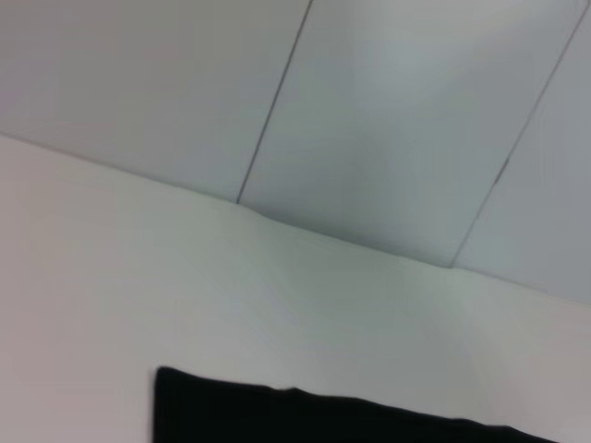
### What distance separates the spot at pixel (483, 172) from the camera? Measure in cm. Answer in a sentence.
The spot at pixel (483, 172) lies at roughly 84.0 centimeters from the camera.

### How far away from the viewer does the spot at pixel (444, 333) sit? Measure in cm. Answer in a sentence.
The spot at pixel (444, 333) is at a depth of 67.9 centimeters.

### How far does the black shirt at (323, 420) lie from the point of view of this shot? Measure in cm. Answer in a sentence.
The z-distance from the camera to the black shirt at (323, 420) is 44.4 centimeters.

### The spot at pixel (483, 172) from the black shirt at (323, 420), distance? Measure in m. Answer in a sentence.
The actual distance between the spot at pixel (483, 172) and the black shirt at (323, 420) is close to 0.528 meters.

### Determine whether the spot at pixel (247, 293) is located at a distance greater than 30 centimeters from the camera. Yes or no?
yes

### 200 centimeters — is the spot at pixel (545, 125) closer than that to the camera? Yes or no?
yes

